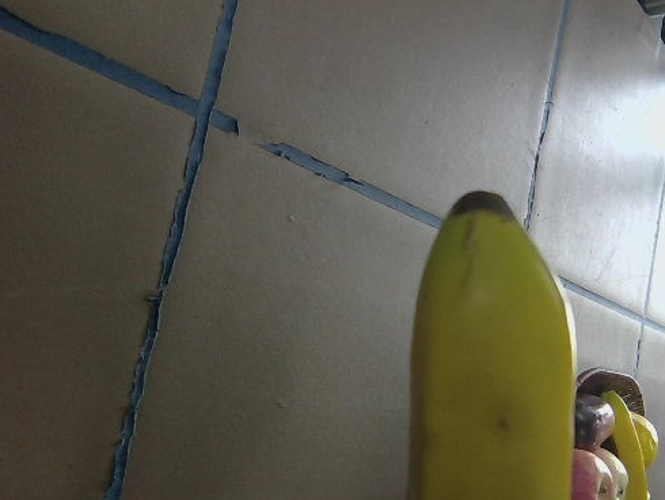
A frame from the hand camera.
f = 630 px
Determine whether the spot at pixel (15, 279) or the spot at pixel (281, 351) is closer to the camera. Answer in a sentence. The spot at pixel (15, 279) is closer to the camera.
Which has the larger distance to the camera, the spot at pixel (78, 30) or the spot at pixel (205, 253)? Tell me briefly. Probably the spot at pixel (205, 253).
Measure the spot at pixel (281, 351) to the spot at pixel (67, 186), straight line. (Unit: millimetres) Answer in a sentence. They're about 174 millimetres apart.
